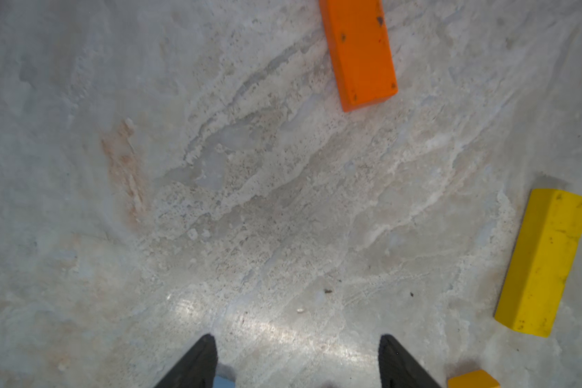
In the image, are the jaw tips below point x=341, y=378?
No
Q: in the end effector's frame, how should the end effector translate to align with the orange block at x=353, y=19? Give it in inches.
1 inch to the right, 5 inches up
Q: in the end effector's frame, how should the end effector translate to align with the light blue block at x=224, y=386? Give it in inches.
2 inches to the left, 3 inches down
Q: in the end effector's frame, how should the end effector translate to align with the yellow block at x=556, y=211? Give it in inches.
6 inches to the right, 1 inch up
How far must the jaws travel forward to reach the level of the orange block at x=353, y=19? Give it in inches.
Around 4 inches
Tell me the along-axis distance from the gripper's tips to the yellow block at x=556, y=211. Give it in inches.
Around 3 inches
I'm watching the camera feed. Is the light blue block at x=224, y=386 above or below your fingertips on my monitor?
Below
